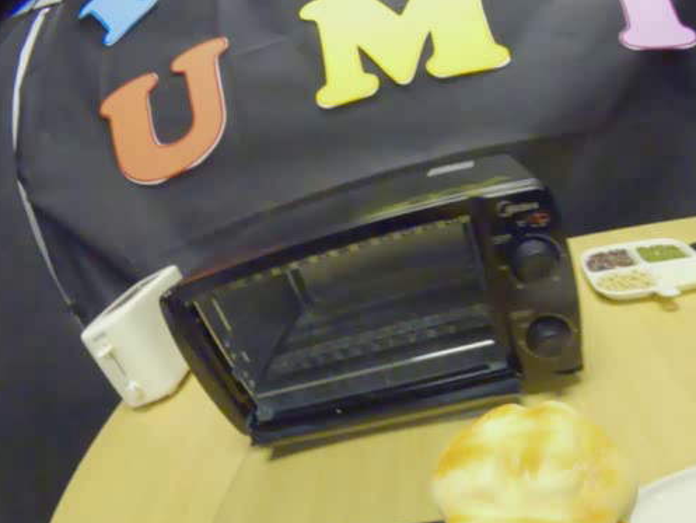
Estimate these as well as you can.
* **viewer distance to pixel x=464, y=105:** 0.79 meters
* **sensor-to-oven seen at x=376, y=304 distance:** 0.55 meters
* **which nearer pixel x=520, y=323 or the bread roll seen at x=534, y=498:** The bread roll seen at x=534, y=498
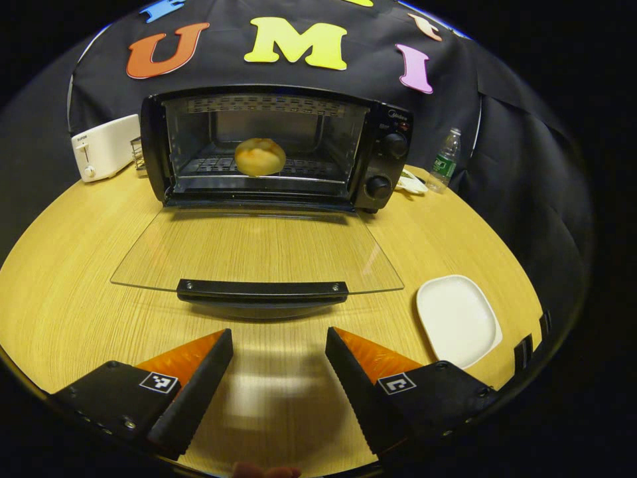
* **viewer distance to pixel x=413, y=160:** 0.76 meters
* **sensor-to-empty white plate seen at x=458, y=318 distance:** 0.19 meters
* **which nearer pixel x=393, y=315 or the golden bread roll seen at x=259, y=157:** Pixel x=393, y=315
